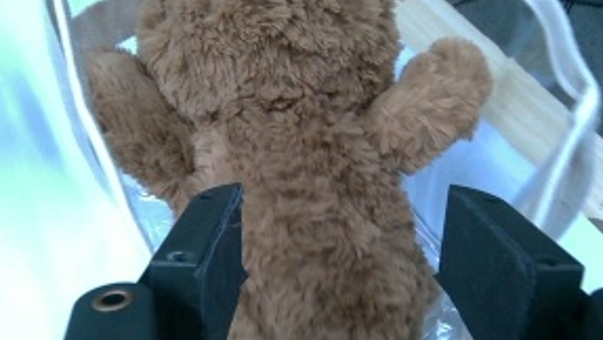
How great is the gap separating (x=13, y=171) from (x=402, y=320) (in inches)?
13.97

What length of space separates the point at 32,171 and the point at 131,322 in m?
0.384

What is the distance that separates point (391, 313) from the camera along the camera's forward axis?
0.594ft

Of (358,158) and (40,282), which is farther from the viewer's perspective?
(40,282)

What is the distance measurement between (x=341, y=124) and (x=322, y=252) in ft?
0.191

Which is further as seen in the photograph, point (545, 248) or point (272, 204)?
point (272, 204)

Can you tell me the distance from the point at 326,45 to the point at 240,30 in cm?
3.7

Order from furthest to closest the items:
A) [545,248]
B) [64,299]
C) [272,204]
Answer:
[64,299]
[272,204]
[545,248]

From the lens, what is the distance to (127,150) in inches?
8.43

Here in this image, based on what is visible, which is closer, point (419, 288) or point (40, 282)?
point (419, 288)

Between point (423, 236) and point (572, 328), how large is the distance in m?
0.283

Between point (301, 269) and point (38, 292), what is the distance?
10.04 inches

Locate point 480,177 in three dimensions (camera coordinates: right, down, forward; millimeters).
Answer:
(145, 6, 373)

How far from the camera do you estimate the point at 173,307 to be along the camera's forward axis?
71mm

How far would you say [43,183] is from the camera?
37.8cm

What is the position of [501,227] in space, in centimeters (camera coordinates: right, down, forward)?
(3.6, 1.0, 8.2)

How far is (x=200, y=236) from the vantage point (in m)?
0.079

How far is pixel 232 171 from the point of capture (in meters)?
0.195

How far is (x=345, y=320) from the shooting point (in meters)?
0.175

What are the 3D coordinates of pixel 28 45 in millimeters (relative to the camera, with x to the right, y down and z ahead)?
(-272, -124, 454)

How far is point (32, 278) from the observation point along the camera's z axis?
0.339 m

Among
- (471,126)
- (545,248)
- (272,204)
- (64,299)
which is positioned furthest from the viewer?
(64,299)

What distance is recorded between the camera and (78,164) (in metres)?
0.387
